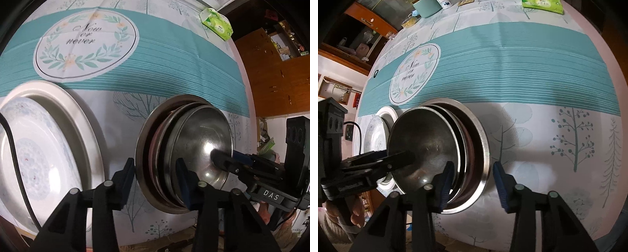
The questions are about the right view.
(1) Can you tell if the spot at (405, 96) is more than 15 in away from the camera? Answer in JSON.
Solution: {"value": false}
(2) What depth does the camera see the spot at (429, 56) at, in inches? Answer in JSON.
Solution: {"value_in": 9.5}
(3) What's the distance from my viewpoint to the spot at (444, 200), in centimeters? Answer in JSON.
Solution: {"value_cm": 6.9}
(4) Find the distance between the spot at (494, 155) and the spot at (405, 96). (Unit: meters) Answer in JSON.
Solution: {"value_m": 0.245}
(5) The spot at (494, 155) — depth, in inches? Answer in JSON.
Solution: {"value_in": 6.3}
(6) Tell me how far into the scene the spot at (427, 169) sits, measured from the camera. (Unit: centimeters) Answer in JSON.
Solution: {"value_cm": 14.5}
